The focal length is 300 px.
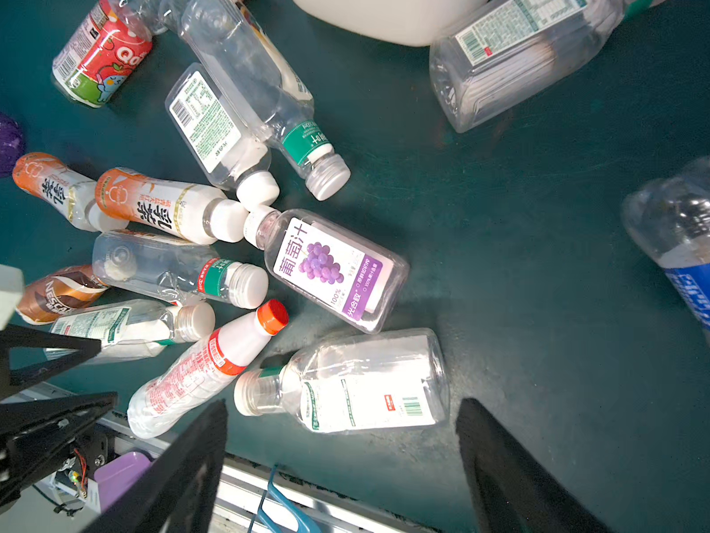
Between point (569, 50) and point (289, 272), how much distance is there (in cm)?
25.1

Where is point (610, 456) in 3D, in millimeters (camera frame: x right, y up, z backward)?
(187, -130, -241)

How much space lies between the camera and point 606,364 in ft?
0.779

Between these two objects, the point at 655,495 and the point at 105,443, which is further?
the point at 105,443

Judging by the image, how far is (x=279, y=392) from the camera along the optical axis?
0.285 meters

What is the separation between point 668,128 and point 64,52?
0.602 m

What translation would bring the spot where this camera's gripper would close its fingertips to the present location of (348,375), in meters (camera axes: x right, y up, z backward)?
(0.001, -0.037, -0.149)

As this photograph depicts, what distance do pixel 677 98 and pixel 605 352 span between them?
17.3 cm

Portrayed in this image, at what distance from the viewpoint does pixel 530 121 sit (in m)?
0.239

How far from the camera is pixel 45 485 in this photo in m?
0.468

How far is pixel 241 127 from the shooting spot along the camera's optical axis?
0.275 meters

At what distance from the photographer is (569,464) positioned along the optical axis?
0.250 metres

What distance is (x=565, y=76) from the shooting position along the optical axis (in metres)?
0.230

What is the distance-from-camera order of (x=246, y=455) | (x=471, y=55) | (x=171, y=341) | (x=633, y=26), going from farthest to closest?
1. (x=246, y=455)
2. (x=171, y=341)
3. (x=633, y=26)
4. (x=471, y=55)

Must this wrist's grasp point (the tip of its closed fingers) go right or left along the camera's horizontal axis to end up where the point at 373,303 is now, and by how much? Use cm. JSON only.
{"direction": "right", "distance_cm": 2.2}

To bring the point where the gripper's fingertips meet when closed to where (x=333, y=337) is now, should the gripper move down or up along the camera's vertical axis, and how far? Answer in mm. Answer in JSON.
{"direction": "down", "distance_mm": 22}

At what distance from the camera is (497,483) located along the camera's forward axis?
8.0 cm

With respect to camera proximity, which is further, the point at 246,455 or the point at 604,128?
the point at 246,455

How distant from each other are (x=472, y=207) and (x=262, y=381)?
24.6cm

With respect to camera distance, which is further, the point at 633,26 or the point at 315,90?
the point at 315,90

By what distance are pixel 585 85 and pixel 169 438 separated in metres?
0.555

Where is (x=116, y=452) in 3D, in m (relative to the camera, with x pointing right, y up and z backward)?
(-0.336, -0.243, -0.417)

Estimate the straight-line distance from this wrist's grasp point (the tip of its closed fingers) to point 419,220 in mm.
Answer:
203

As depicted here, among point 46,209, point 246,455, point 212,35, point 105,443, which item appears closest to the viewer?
point 212,35

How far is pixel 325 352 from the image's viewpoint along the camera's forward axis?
269mm

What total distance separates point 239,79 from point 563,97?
26.4 centimetres

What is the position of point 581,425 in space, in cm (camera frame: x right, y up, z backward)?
(17.0, -11.2, -24.5)
